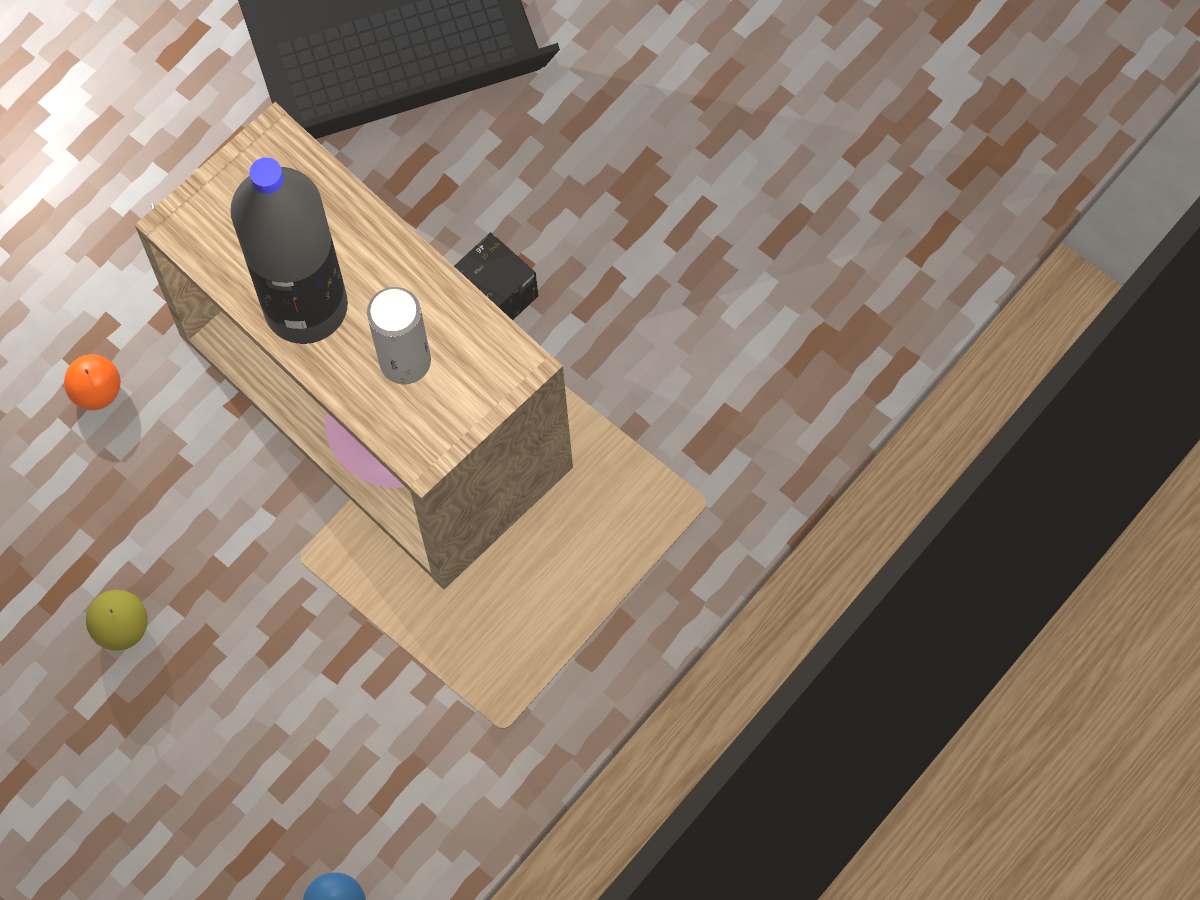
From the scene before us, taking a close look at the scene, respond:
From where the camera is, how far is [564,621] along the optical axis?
126.60 inches

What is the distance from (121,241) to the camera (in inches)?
133.62

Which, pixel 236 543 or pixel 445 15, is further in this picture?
pixel 445 15

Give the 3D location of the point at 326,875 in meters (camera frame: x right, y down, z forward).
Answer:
(-0.286, 0.445, 3.072)

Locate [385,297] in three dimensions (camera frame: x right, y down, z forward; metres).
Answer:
(-0.211, -0.150, 2.884)

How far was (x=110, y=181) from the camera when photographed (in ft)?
11.226

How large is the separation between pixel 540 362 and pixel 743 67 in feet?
2.042

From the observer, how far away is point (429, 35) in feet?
11.364

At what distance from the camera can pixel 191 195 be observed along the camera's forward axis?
307.7 cm

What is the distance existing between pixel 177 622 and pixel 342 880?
36.5 centimetres

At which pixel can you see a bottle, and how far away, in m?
[289, 252], 2.808 m

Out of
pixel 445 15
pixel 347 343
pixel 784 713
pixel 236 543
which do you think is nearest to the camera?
pixel 784 713

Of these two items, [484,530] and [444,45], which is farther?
[444,45]

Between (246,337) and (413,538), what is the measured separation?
1.021 feet

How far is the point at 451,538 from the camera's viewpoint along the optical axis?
3.121m

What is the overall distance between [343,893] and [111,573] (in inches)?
18.46

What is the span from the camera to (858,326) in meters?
3.332

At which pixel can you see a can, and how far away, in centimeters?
(399, 335), 287.3 centimeters

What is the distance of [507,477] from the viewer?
10.237 ft
